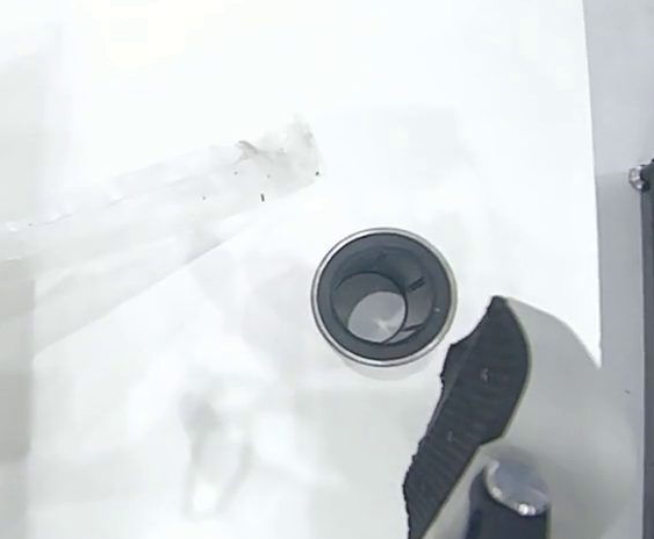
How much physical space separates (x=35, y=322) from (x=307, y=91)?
0.640 ft

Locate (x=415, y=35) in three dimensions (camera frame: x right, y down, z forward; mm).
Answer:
(43, -118, 302)

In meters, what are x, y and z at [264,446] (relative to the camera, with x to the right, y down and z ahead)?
(-0.032, 0.090, 0.275)

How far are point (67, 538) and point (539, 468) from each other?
280mm

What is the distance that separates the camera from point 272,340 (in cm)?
28.2

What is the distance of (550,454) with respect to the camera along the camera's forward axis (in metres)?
0.082

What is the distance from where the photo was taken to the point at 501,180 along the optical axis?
29.1 cm

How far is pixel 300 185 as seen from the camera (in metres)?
0.293

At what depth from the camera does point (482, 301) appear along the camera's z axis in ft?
0.928

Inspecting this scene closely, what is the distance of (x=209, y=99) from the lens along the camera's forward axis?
300 mm

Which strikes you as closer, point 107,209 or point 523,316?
point 523,316

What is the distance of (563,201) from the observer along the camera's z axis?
0.948ft

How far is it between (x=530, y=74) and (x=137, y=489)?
289 mm

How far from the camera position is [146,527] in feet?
0.887

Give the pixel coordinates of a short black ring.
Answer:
(387, 300)

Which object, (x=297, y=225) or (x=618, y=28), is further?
(x=618, y=28)

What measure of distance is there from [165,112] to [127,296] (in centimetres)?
10.4
